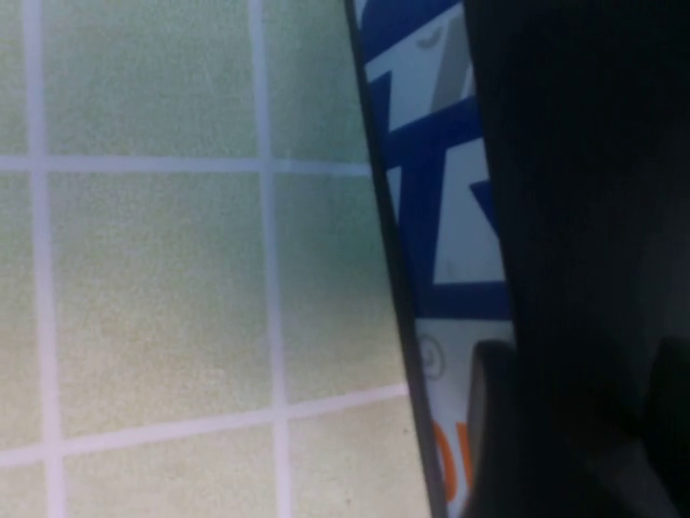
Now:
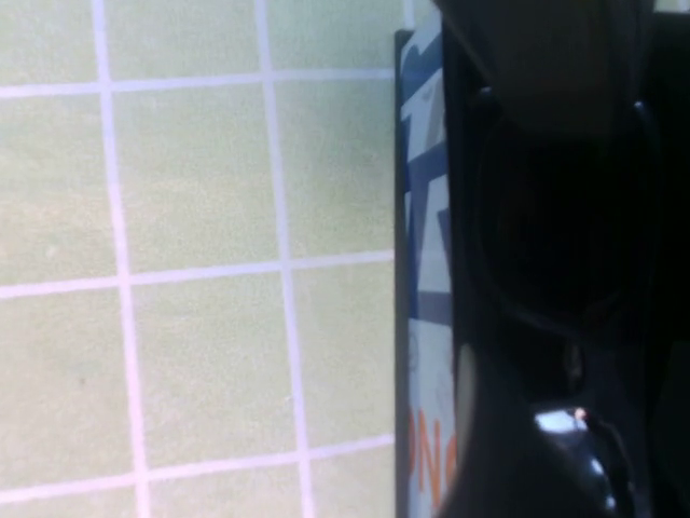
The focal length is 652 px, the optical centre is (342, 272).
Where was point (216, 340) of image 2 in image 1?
[168, 258]
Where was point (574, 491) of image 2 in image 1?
on the gripper
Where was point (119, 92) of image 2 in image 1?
out of view
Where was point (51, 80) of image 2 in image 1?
out of view
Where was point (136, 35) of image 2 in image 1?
out of view
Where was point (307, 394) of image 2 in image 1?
[286, 335]
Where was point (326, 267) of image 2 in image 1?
[312, 173]
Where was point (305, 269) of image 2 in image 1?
[288, 173]
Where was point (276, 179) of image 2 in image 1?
[254, 51]
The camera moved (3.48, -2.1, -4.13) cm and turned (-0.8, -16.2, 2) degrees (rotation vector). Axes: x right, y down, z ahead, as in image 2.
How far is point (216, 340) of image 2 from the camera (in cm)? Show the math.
In image 1: (168, 258)
Lens distortion: small
Corrected for the turn = (168, 258) rotated by (0.8, 16.2, -2) degrees = (356, 252)
Parallax in x = 356 - 216 = 140 px
Pixels from centre = 356 - 342 = 14 px
Depth = (focal length · move right - pixels from centre · move ahead) / parallax = (652 · 3.48 - 14 · (-4.13)) / 140 = (2268.96 - (-57.82)) / 140 = 2326.78 / 140 = 16.6 cm
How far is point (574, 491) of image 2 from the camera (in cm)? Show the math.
In image 1: it moves with the camera, so can't triangulate
Depth ≈ 7.1 cm
